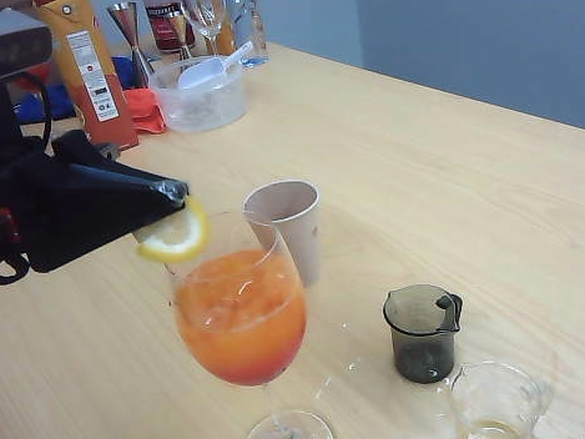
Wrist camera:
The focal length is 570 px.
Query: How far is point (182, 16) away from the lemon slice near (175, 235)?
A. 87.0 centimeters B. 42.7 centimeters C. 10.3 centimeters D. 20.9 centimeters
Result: A
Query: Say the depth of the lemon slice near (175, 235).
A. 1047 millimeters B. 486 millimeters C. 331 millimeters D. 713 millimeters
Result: C
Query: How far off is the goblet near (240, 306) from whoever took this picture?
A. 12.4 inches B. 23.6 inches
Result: A
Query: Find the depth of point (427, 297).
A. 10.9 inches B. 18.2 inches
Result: B
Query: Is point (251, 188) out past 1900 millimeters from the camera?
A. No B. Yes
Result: A
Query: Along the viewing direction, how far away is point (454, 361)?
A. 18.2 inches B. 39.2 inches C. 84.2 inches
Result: A
